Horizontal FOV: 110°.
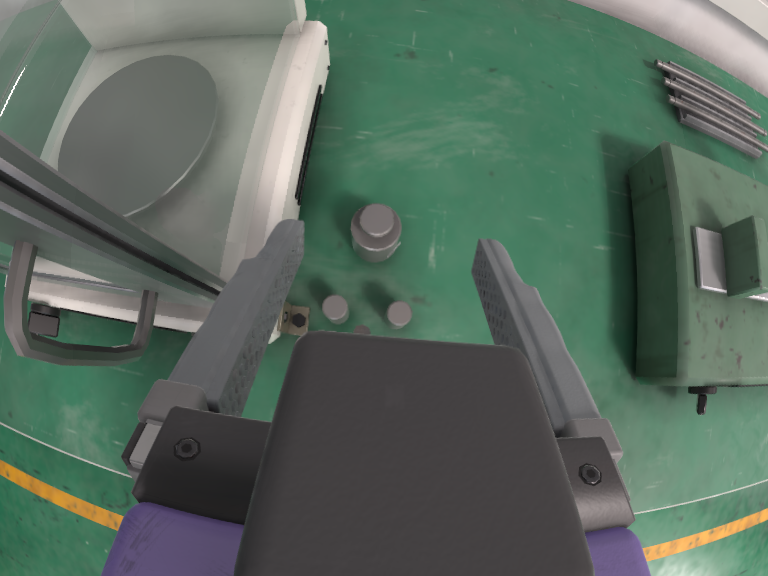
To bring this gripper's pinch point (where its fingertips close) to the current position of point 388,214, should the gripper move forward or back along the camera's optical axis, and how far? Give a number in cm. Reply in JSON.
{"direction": "forward", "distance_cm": 14.0}

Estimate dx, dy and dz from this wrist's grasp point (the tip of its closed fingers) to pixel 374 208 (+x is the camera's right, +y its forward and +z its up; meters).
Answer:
(-0.010, 0.140, 0.044)

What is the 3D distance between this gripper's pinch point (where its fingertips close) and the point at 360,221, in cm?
14.4

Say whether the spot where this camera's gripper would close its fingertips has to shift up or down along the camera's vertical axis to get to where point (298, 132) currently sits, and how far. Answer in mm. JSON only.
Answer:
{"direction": "up", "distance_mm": 106}

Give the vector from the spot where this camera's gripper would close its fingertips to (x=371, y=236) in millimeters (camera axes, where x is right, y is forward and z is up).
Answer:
(-12, 142, 23)

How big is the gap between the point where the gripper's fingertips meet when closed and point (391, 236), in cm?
15.7

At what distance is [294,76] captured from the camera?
0.982 feet

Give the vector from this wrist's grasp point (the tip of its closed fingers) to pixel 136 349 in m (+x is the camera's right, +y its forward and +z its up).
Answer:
(-0.133, 0.014, -0.050)

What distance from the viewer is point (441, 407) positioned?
41mm

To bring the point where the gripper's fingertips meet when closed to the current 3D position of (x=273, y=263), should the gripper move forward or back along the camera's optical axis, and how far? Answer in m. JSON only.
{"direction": "back", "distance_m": 0.039}

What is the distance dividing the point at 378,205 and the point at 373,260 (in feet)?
0.200

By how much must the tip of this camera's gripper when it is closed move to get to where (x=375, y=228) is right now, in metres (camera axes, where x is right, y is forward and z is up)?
(-0.009, 0.137, 0.028)

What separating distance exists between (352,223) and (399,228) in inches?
1.53

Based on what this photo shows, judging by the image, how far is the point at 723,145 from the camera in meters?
0.425

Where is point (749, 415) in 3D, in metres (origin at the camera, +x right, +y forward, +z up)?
(0.488, 0.354, -0.170)

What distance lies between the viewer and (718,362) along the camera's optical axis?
281 millimetres

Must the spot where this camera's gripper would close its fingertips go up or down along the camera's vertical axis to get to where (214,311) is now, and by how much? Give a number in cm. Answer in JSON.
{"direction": "down", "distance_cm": 2.4}

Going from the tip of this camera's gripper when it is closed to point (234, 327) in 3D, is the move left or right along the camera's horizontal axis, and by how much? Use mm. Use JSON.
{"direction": "left", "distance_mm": 41}

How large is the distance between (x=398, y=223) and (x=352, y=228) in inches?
1.50

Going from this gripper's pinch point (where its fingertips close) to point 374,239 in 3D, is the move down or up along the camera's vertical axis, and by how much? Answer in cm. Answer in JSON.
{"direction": "up", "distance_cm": 2.2}
